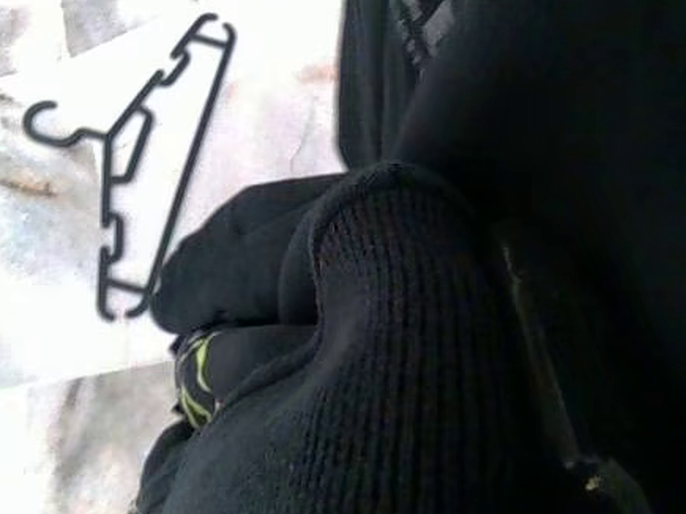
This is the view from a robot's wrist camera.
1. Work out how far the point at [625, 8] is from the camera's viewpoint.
about 0.072 m
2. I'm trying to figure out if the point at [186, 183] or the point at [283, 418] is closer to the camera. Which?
the point at [283, 418]
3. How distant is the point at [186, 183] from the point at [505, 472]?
about 0.663 m
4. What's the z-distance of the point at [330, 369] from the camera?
about 0.065 m
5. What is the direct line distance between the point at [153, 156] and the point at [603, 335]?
about 0.676 m
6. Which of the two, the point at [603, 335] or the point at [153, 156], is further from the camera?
the point at [153, 156]
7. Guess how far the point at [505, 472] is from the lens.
about 0.057 m
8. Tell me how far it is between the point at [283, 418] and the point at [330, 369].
about 0.008 m
